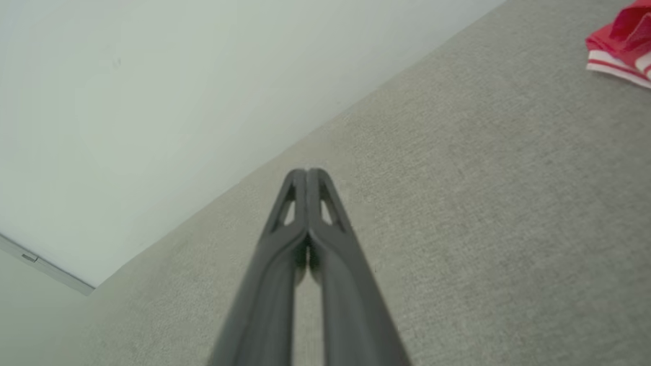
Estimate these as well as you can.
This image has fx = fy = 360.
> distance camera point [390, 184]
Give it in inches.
~11.4 inches
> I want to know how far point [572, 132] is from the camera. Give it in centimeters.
~21.9 centimeters
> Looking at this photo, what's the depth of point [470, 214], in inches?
~8.9 inches
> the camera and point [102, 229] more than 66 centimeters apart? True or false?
True
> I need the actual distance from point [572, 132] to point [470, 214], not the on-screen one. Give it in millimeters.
~79 millimeters
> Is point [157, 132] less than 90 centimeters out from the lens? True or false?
True
